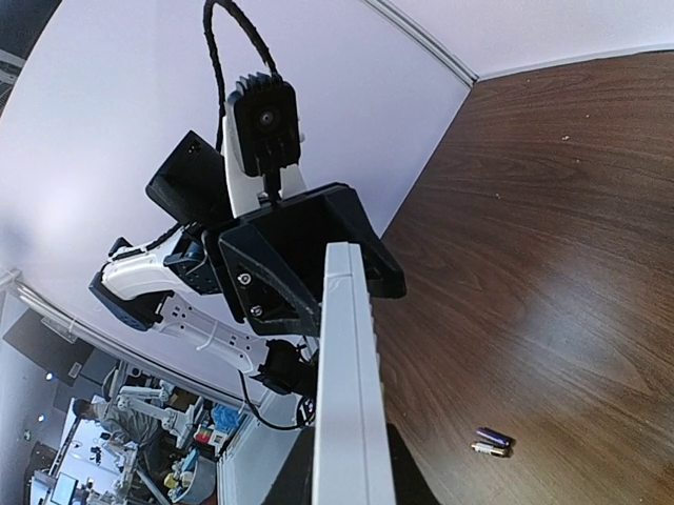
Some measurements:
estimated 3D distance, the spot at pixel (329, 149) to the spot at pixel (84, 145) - 54.6 centimeters
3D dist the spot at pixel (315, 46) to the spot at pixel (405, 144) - 30.6 centimeters
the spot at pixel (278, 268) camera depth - 16.4 centimeters
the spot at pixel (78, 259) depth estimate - 65.7 centimeters
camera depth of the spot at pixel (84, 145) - 60.8 centimeters
